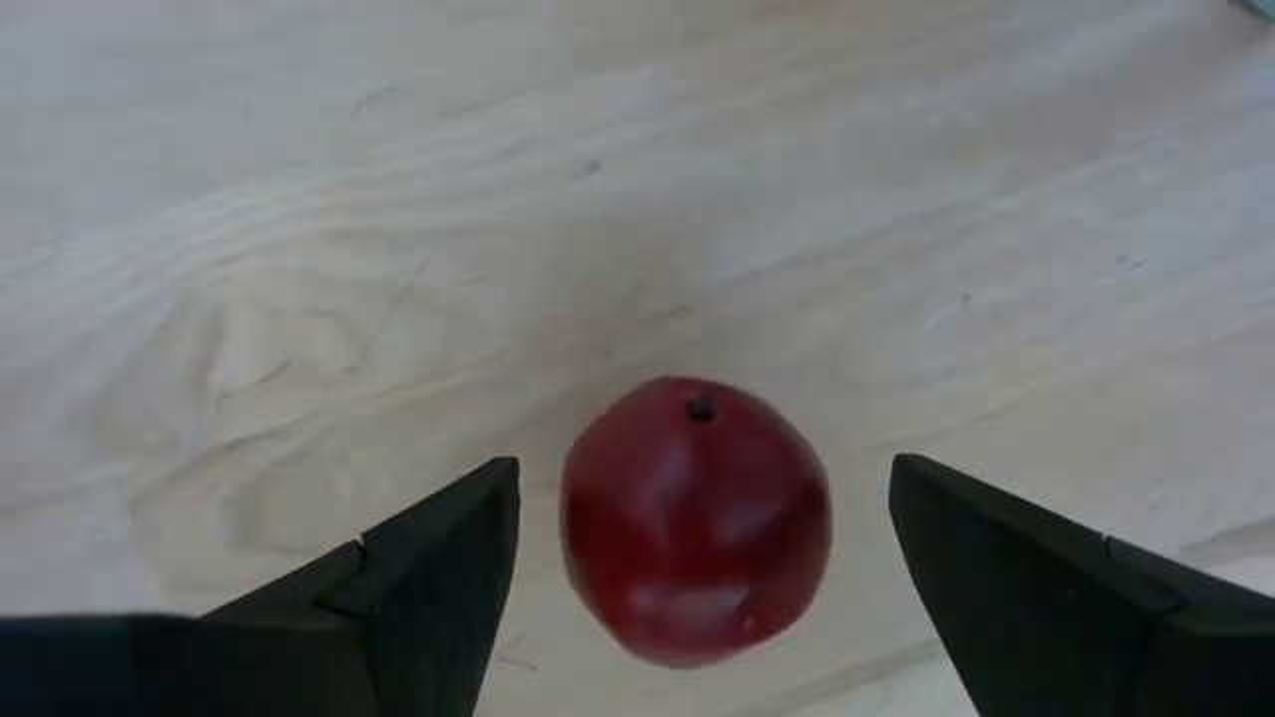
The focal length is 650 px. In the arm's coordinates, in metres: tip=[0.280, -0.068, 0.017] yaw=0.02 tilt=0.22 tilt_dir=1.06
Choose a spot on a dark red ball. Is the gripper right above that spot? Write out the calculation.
Dark red ball: pixel (694, 520)
Spot straight below the gripper: (701, 476)
Gap right in the picture: about -0.004 m
Gap up in the picture: about -0.001 m
Picture right, in the arm's axes = (cos(yaw), sin(yaw)) = (cos(0.02), sin(0.02)) = (1.000, 0.020)
Picture up, in the arm's axes = (-sin(yaw), cos(yaw)) = (-0.020, 1.000)
Move = gap right * picture right + gap up * picture up = -0.004 * (1.000, 0.020) + (-0.001) * (-0.020, 1.000) = (-0.004, -0.001) m
Goal = tip + move = (0.280, -0.068) + (-0.004, -0.001) = (0.276, -0.069) m
Distance to move = sqrt((-0.004)^2 + (-0.001)^2) = 0.004 m
Lined up (within 0.02 m)? 0.004 < 0.02, so yes
